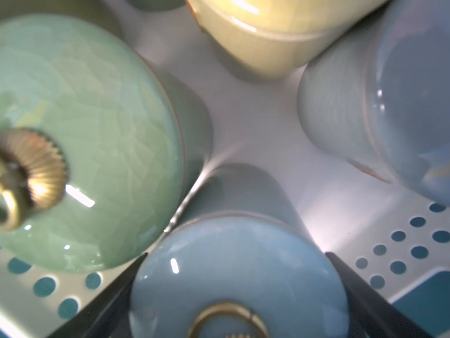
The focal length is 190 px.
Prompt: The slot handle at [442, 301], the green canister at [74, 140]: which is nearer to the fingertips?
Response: green canister

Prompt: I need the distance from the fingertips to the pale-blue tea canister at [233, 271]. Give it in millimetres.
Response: 41

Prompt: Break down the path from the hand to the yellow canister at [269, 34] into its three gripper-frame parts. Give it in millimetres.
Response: right: 11 / up: 95 / forward: 8

